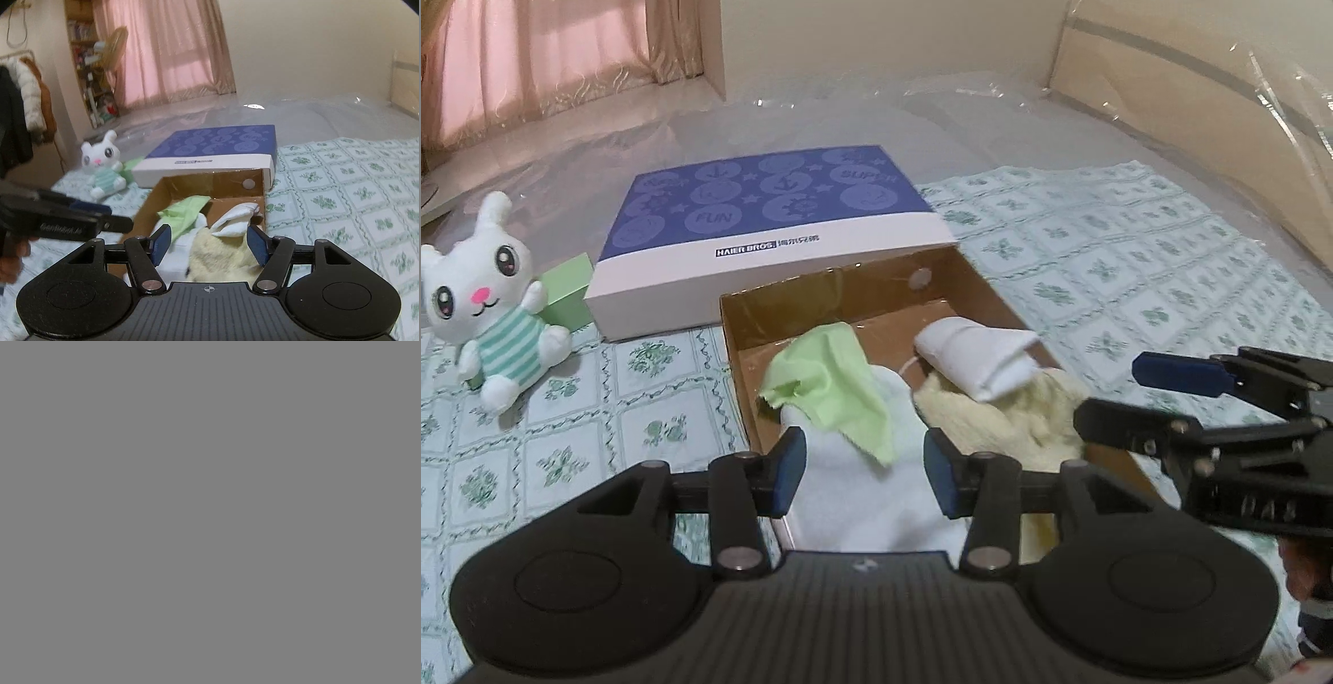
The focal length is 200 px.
[request] For the fluffy cream-yellow cloth located at (223, 259) and the light green cloth located at (187, 209), which is farther from the camera?
[reply] light green cloth
[request] Which of the two, the open brown cardboard box located at (209, 180) or the white plush rabbit located at (103, 168), is further from the camera?
[reply] white plush rabbit
[request] what is distance of the blue patterned lid located at (217, 149) to the camera
Give it in cm. Leave out the unit.
[reply] 48.8
[request] The rolled white towel located at (235, 217) — depth, in cm? Leave out the unit.
[reply] 25.3
